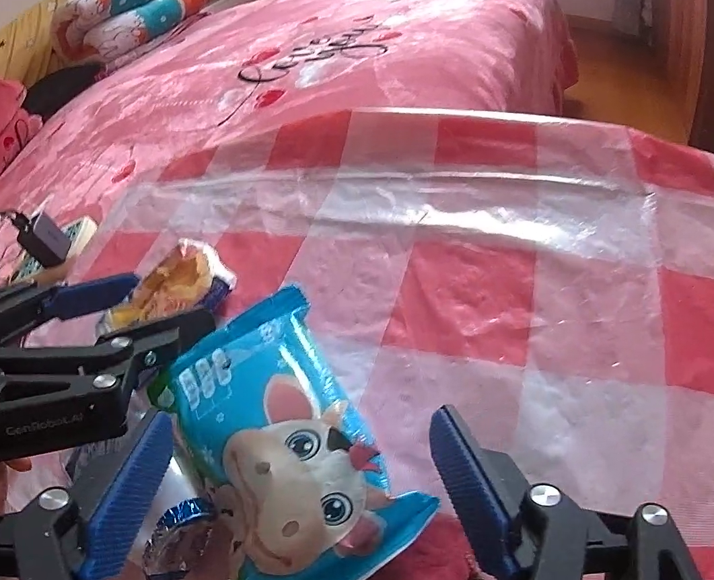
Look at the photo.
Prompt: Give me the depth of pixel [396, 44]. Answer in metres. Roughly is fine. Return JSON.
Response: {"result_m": 0.59}

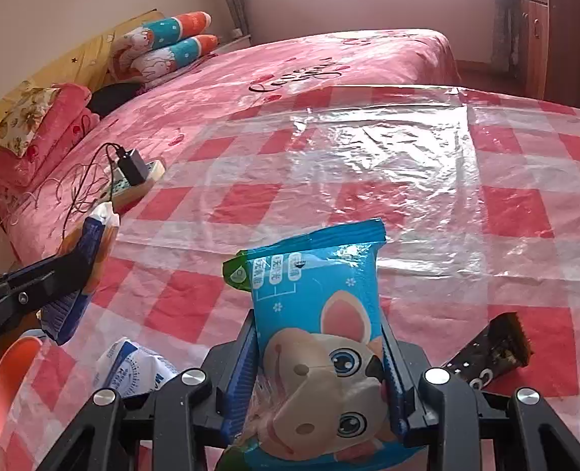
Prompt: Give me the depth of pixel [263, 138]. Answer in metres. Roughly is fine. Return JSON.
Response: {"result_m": 0.37}

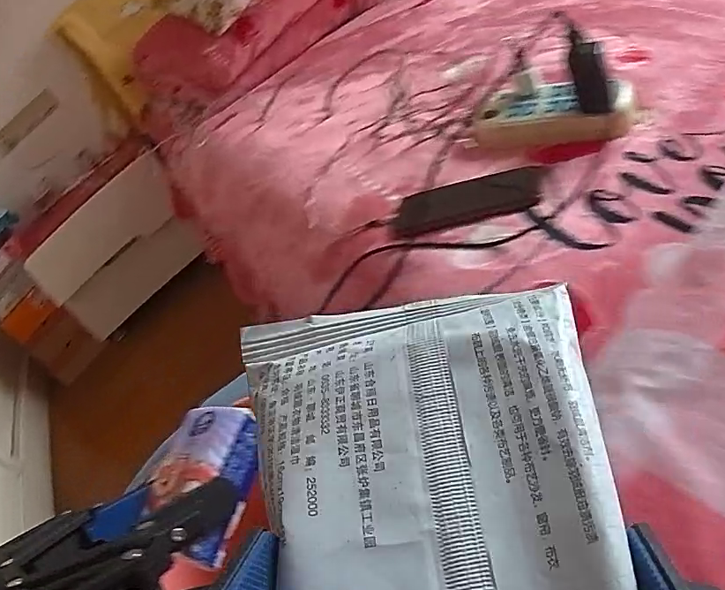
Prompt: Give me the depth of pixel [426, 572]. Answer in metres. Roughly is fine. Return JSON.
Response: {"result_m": 0.09}

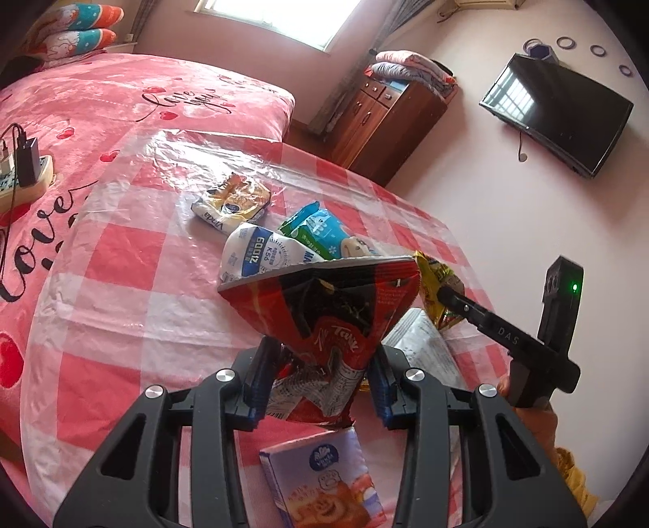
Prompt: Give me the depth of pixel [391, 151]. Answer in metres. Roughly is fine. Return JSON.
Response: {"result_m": 1.46}

